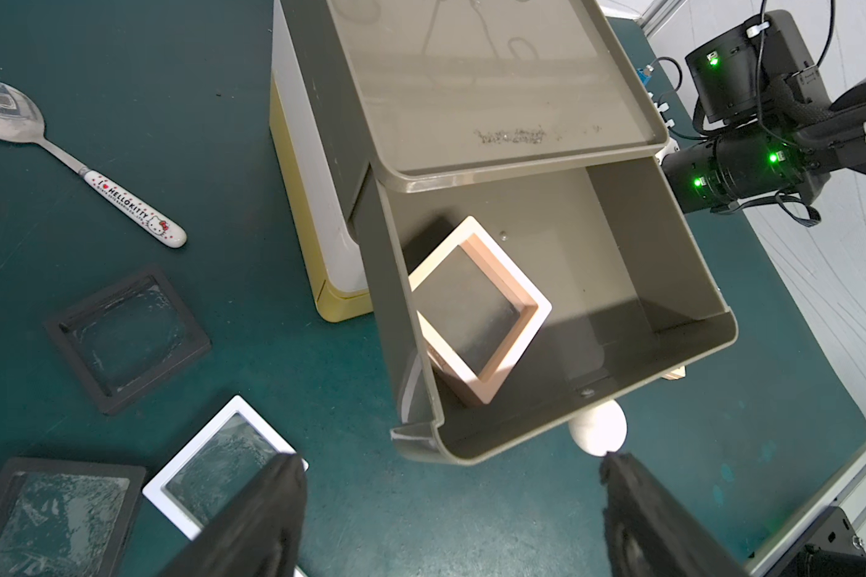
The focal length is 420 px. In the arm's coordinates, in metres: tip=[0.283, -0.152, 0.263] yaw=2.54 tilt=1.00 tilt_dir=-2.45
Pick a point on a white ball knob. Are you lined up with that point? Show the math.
White ball knob: pixel (598, 424)
Where the gripper would land, going straight down: (320, 477)
Offset right in the image ≈ 0.107 m
Offset up in the image ≈ 0.021 m
Image right, in the arm's axes = (cos(yaw), sin(yaw)) = (cos(2.54), sin(2.54)) = (-0.824, 0.566)
Image up, in the arm's axes = (-sin(yaw), cos(yaw)) = (-0.566, -0.824)
Move = offset right × image right + offset up × image up = 0.107 × (-0.824, 0.566) + 0.021 × (-0.566, -0.824) = (-0.100, 0.043) m
Target = tip + move = (0.283, -0.152) + (-0.100, 0.043) = (0.183, -0.109) m
Length of the move = √((-0.100)² + 0.043²) = 0.109 m
Lined up (within 0.02 m)? 0.109 ≥ 0.02, so no
